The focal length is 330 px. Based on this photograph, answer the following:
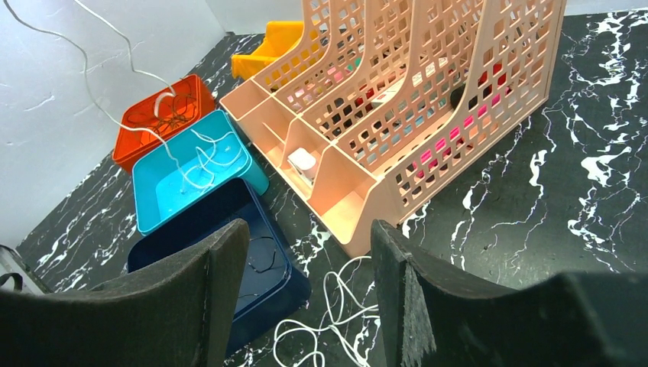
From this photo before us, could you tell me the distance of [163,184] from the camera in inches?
23.29

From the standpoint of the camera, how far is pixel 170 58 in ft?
2.797

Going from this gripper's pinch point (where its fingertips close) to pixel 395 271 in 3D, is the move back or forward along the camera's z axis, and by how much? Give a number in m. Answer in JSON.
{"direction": "back", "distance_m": 0.050}

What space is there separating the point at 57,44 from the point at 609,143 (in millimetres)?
938

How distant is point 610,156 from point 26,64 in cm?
94.9

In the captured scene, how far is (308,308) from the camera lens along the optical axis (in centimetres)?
35.9

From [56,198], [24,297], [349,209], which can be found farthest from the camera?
[56,198]

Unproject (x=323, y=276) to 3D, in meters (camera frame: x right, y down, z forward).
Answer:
(-0.001, 0.101, 0.375)

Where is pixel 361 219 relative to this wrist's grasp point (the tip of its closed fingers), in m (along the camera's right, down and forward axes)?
(0.044, 0.015, 0.183)

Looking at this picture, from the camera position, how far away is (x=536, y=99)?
0.401 m

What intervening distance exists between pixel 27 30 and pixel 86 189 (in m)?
0.317

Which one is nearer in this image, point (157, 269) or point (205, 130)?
point (157, 269)

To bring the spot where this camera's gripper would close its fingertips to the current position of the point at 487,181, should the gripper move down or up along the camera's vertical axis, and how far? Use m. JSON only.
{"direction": "up", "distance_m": 0.024}

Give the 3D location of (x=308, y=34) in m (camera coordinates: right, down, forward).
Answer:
(-0.027, -0.249, 0.540)

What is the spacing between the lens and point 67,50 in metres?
0.681

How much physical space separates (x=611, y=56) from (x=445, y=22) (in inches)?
9.53

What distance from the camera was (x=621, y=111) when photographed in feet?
1.210

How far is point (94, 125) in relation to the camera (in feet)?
2.460

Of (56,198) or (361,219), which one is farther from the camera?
(56,198)

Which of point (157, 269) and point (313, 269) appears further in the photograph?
point (313, 269)

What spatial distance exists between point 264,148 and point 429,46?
275mm

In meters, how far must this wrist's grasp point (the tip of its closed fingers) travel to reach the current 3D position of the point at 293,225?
0.290

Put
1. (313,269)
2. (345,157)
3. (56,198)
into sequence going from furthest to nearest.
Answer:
(56,198) > (313,269) > (345,157)

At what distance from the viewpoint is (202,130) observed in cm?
57.9

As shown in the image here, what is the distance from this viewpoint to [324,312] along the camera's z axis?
0.350 metres

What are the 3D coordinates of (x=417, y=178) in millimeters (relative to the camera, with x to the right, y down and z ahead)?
(104, -9, 370)

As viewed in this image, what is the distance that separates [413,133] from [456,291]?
15.55 inches
